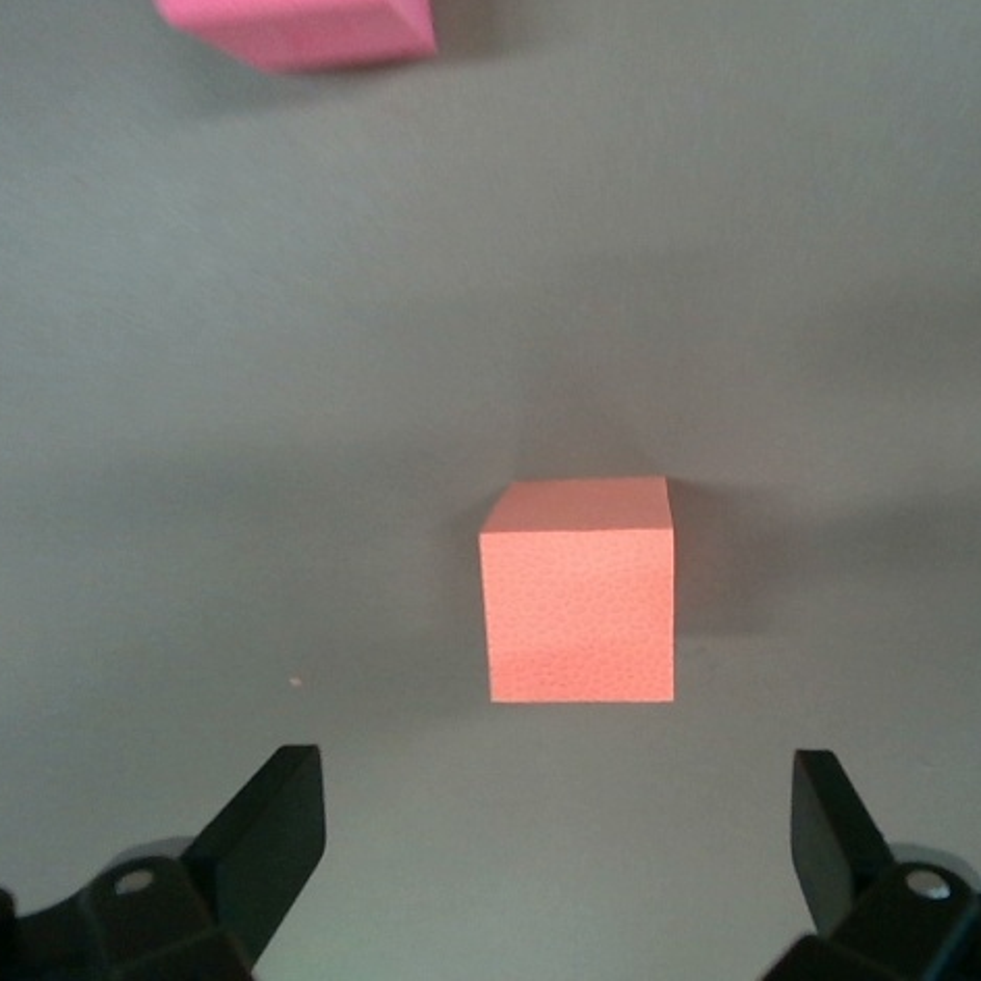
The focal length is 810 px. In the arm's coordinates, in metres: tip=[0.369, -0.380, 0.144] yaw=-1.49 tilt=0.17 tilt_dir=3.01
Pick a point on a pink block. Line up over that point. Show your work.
Pink block: pixel (574, 549)
Going straight down, the gripper lands at: (583, 622)
Gap right in the image ≈ -0.002 m
Gap up in the image ≈ 0.024 m
Image right, in the arm's axes = (cos(yaw), sin(yaw)) = (cos(-1.49), sin(-1.49)) = (0.081, -0.997)
Image up, in the arm's axes = (-sin(yaw), cos(yaw)) = (0.997, 0.081)
Move = gap right × image right + gap up × image up = -0.002 × (0.081, -0.997) + 0.024 × (0.997, 0.081) = (0.024, 0.004) m
New position = tip + move = (0.369, -0.380) + (0.024, 0.004) = (0.393, -0.376) m
Distance to move = √(0.024² + 0.004²) = 0.024 m
Lined up before moving (within 0.02 m)? 0.024 ≥ 0.02, so no
